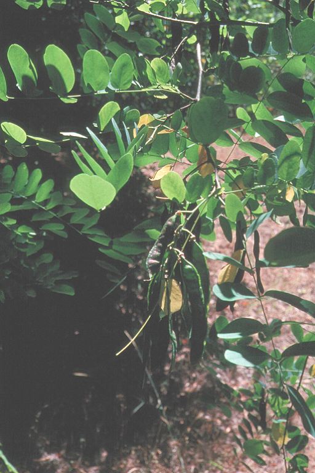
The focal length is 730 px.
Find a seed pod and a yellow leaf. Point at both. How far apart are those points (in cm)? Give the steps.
Seed pod: at (195, 310), depth ≈ 54.3 cm
Yellow leaf: at (172, 297), depth ≈ 54.8 cm
Gap in the image plane ≈ 2.0 cm
Depth gap = 54.8 − 54.3 = 0.5 cm
Total distance = √(gap in the image plane² + depth gap²) = √(2.0² + 0.5²) = 2.1 cm
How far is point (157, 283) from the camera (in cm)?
56.2
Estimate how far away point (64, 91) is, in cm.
71.8
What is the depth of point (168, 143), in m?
0.738
